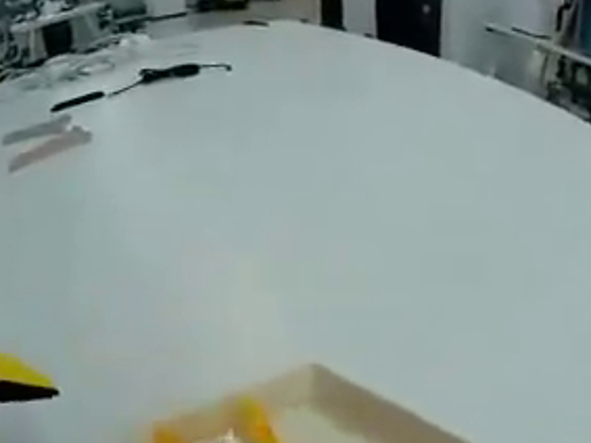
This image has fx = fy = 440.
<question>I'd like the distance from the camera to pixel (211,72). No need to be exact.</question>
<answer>100 centimetres</answer>
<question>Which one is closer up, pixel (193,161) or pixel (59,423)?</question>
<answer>pixel (59,423)</answer>
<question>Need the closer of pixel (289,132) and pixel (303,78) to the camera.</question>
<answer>pixel (289,132)</answer>
